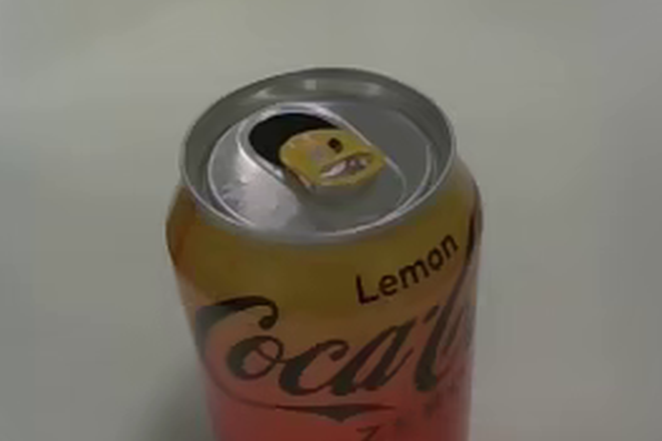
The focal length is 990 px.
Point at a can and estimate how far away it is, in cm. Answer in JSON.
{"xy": [327, 269], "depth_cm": 17.9}
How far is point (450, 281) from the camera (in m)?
0.193
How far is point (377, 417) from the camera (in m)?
0.207
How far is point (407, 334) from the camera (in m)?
0.193
